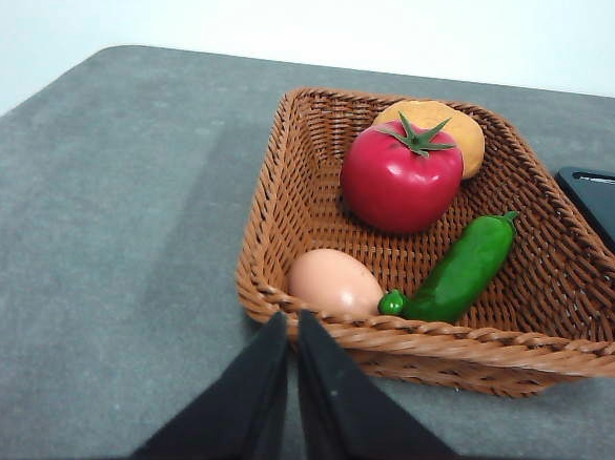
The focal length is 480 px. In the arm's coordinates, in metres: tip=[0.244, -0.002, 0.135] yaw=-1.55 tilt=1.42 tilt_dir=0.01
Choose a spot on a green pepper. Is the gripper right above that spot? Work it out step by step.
Green pepper: at (464, 273)
Spot straight below the gripper: below the image
Error right in the image ≈ 0.103 m
Error up in the image ≈ 0.126 m
Image right, in the arm's axes = (cos(yaw), sin(yaw)) = (cos(-1.55), sin(-1.55)) = (0.021, -1.000)
Image up, in the arm's axes = (-sin(yaw), cos(yaw)) = (1.000, 0.021)
Move = error right · image right + error up · image up = 0.103 · (0.021, -1.000) + 0.126 · (1.000, 0.021) = (0.128, -0.100) m
Target = tip + move = (0.244, -0.002) + (0.128, -0.100) = (0.372, -0.102) m
Length of the move = √(0.128² + (-0.100)²) = 0.162 m
Lined up (within 0.02 m)? 0.162 ≥ 0.02, so no
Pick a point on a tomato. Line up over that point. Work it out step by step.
Tomato: at (401, 172)
Spot straight below the gripper: below the image
Error right in the image ≈ 0.071 m
Error up in the image ≈ 0.182 m
Image right, in the arm's axes = (cos(yaw), sin(yaw)) = (cos(-1.55), sin(-1.55)) = (0.021, -1.000)
Image up, in the arm's axes = (-sin(yaw), cos(yaw)) = (1.000, 0.021)
Move = error right · image right + error up · image up = 0.071 · (0.021, -1.000) + 0.182 · (1.000, 0.021) = (0.183, -0.067) m
Target = tip + move = (0.244, -0.002) + (0.183, -0.067) = (0.427, -0.069) m
Length of the move = √(0.183² + (-0.067)²) = 0.195 m
Already lined up (within 0.02 m)? 0.195 ≥ 0.02, so no
